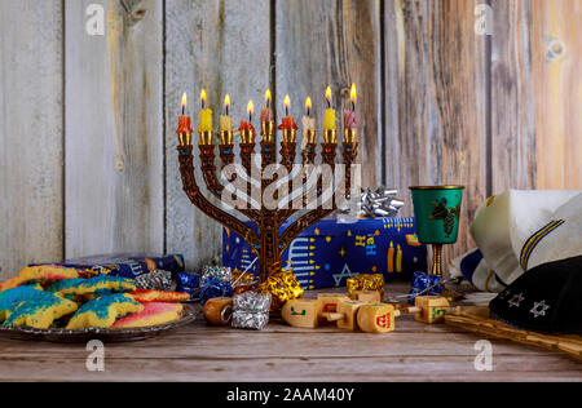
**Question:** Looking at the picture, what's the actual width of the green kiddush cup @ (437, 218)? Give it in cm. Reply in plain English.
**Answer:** The real-world width of the green kiddush cup @ (437, 218) is close to 5.3 cm.

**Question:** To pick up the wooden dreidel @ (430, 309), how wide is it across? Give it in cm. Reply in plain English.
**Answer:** The physical width of the wooden dreidel @ (430, 309) comes out to 2.9 cm.

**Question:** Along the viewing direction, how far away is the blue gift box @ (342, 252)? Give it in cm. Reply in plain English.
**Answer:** The range from the camera to the blue gift box @ (342, 252) is 100.2 cm.

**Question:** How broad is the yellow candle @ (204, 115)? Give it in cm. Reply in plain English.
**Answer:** The width across the yellow candle @ (204, 115) works out to 1.2 cm.

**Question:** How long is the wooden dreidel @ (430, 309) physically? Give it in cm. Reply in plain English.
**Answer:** In real life, the wooden dreidel @ (430, 309) is about 4.5 cm long.

